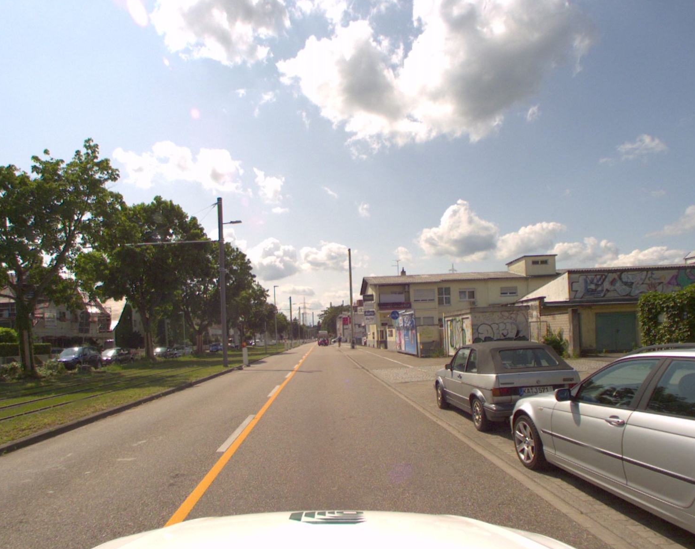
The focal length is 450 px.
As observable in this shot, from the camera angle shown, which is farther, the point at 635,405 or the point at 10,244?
the point at 10,244

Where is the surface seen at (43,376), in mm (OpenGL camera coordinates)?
(-15208, -4983, -21218)

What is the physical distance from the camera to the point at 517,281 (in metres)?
53.7

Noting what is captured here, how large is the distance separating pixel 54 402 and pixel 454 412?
1141 centimetres

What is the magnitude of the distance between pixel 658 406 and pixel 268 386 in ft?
38.4

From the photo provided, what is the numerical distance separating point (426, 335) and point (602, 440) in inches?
1011

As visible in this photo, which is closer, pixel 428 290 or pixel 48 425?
pixel 48 425

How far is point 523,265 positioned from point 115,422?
5249 centimetres

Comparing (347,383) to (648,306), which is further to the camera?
(648,306)

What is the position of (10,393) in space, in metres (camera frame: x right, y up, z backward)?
(-12.79, -4.41, -15.98)

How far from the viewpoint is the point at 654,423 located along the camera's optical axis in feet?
11.1

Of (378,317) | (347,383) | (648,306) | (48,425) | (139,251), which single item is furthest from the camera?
(378,317)

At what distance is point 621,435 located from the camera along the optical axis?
3.65 meters

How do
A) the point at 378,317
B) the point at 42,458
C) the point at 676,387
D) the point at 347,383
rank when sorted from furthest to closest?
the point at 378,317 > the point at 347,383 > the point at 42,458 > the point at 676,387

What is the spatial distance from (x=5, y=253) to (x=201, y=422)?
660 inches

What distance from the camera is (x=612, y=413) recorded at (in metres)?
3.80

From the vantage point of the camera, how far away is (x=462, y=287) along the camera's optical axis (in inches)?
2100

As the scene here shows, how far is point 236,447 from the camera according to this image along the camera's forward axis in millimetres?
6061

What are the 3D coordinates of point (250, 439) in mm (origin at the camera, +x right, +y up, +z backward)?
(-1495, -2484, -6563)

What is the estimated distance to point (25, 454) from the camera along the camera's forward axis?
6.38 m

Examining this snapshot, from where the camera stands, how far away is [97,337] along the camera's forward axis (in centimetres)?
5377

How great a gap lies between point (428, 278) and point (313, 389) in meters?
39.9

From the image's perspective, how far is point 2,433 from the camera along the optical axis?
763cm
